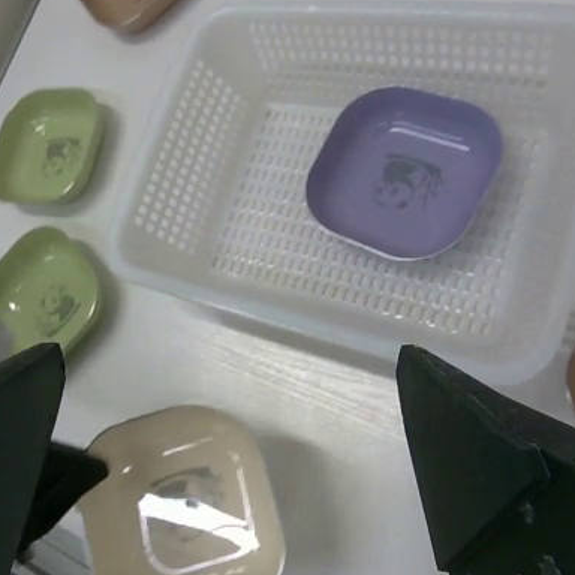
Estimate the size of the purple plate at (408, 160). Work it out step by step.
True size ≈ 13.8 cm
Edges: (366, 247), (439, 95)
Size in pixels = √((439 - 366)² + (247 - 95)²) = 169 px
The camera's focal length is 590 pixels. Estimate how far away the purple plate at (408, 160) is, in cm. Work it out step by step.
Distance from the camera = focal length × true size / size in pixels = 590 × 13.8 / 169 = 48.2 cm
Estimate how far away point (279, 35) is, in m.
0.519
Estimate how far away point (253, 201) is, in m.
0.566
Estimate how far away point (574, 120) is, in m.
0.421
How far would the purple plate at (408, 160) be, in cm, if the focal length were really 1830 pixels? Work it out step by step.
Distance from the camera = focal length × true size / size in pixels = 1830 × 13.8 / 169 = 149.4 cm
